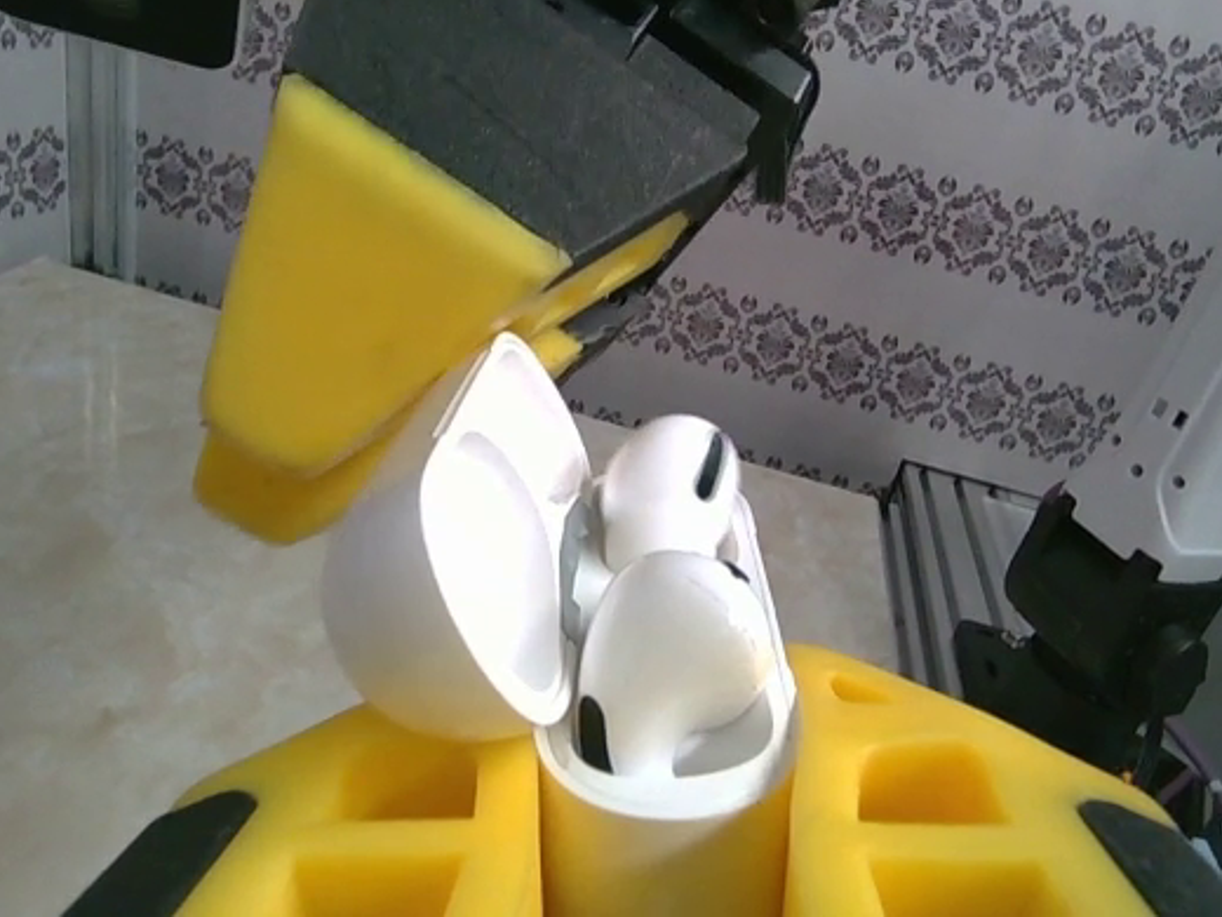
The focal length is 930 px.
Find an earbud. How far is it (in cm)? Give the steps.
Pixel: (680, 657)
Edges: (639, 774), (711, 558)
Apparent size = sqrt((711 - 639)^2 + (774 - 558)^2) = 228 px
True size: about 1.7 cm
Distance from the camera = focal length * true size / apparent size = 930 * 1.7 / 228 = 6.9 cm
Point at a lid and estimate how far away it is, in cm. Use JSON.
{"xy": [440, 574], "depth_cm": 6.1}
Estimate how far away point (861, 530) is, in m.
0.667
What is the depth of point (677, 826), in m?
0.064
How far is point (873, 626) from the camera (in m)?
0.568
